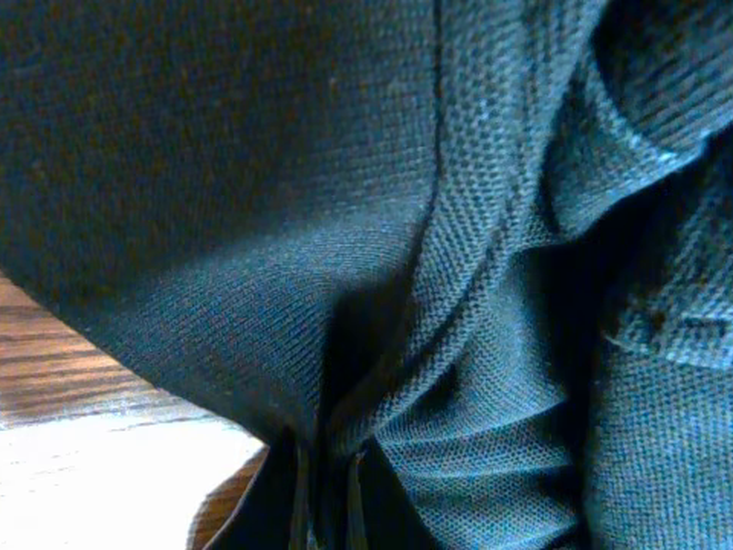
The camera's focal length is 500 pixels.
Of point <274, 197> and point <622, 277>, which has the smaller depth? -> point <274, 197>
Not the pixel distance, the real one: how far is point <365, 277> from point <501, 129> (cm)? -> approx. 2.9 cm
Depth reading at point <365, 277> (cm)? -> approx. 7.8 cm
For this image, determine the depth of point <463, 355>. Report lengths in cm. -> approx. 9.0 cm
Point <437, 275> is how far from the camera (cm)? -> approx. 7.7 cm
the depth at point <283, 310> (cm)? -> approx. 7.9 cm
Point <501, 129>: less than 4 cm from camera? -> nope
